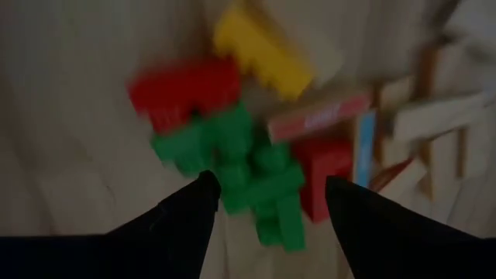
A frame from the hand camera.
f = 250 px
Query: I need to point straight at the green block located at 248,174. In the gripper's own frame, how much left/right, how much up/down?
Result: 1.2 cm to the left and 3.2 cm down
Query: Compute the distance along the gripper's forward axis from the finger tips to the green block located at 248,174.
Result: approximately 6.9 cm
